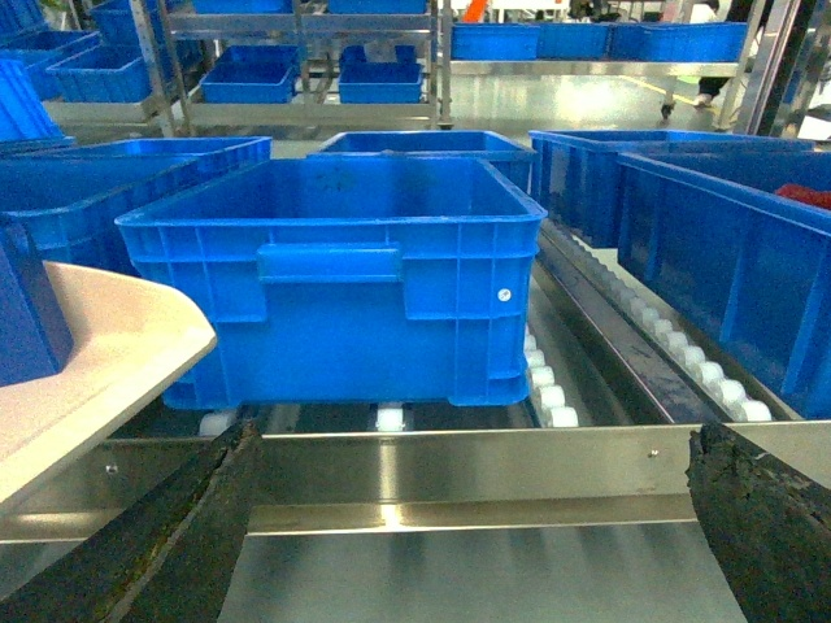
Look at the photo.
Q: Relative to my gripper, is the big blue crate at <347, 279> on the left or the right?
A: The big blue crate at <347, 279>? left.
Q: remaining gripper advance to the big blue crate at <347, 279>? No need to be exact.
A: The big blue crate at <347, 279>: 27 centimetres.
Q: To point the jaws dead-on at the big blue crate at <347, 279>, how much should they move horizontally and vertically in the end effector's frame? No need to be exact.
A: The gripper should go 7 centimetres left and 9 centimetres down.
